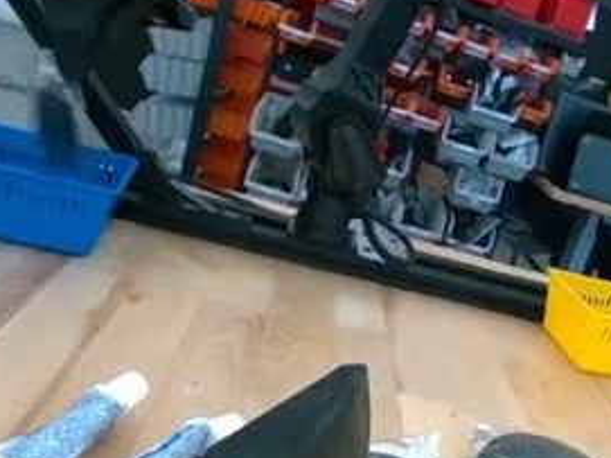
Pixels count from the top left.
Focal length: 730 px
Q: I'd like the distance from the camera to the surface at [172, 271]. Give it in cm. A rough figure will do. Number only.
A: 60
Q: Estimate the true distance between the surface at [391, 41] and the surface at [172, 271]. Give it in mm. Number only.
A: 269
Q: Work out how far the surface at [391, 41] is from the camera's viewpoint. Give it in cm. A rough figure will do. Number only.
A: 65
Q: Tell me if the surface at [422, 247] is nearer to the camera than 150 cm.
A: Yes
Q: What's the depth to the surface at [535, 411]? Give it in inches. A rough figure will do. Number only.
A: 20
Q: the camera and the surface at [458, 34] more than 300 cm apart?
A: No
